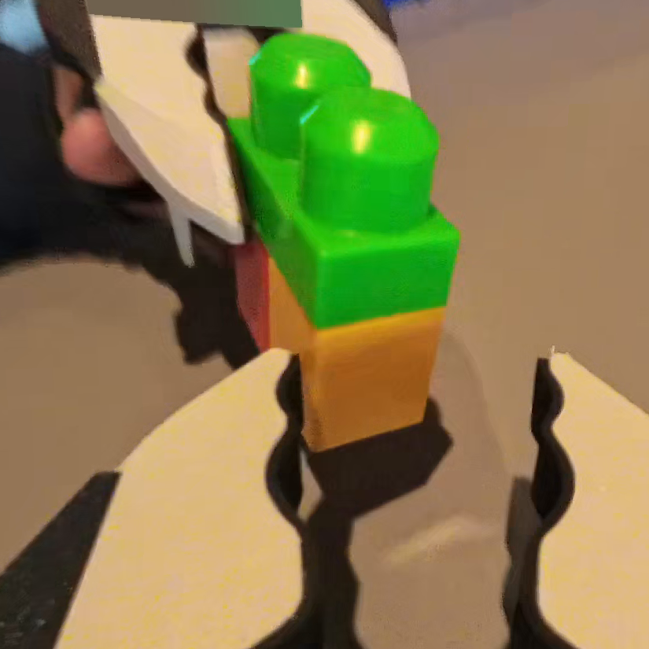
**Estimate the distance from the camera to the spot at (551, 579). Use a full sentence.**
The camera is separated from the spot at (551, 579) by 7.1 cm.

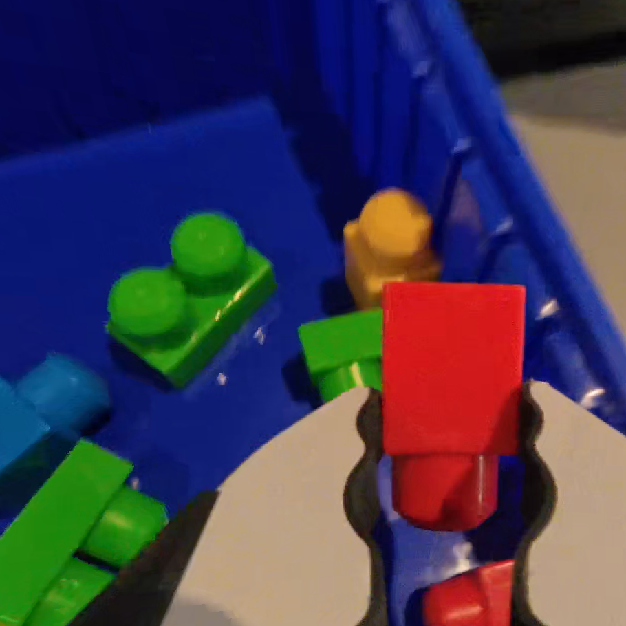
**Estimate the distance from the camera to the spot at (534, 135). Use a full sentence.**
The camera is separated from the spot at (534, 135) by 31.0 cm.

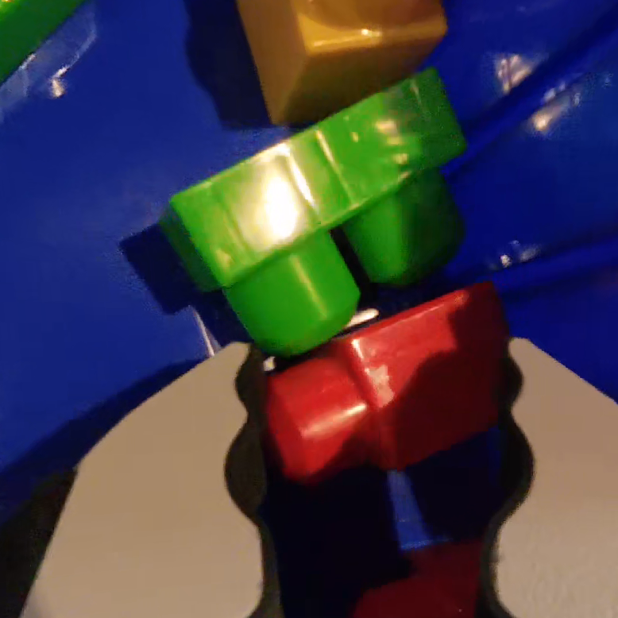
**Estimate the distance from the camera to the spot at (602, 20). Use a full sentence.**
The camera is separated from the spot at (602, 20) by 10.2 cm.

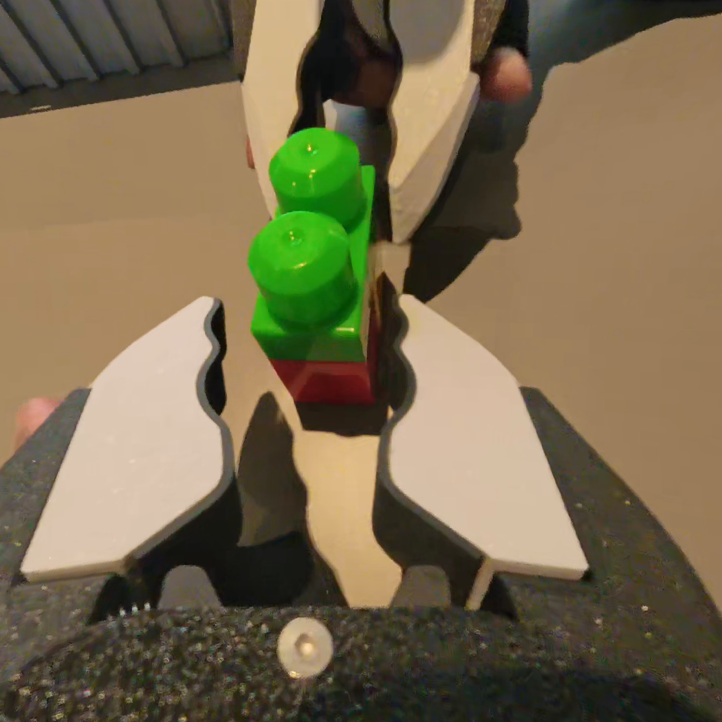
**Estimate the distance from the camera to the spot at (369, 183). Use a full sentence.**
The camera is separated from the spot at (369, 183) by 14.7 cm.

